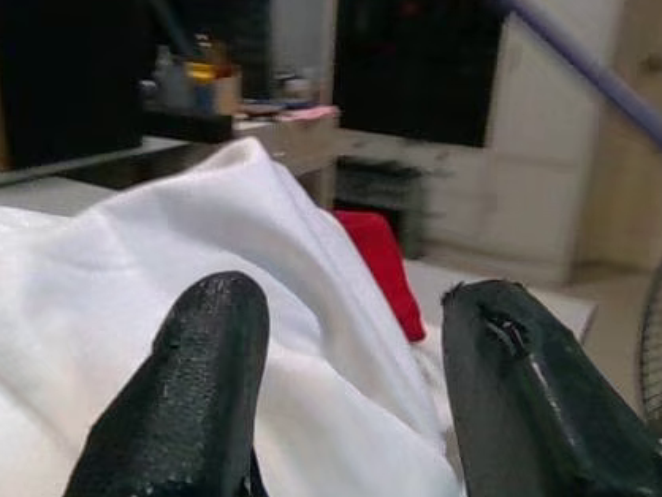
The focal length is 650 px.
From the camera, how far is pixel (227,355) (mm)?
74
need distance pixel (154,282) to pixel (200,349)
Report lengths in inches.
4.3
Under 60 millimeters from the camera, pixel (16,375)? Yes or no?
No.
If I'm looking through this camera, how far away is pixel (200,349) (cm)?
7.3
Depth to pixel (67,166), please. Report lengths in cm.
92.7
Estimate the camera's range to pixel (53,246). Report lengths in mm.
175
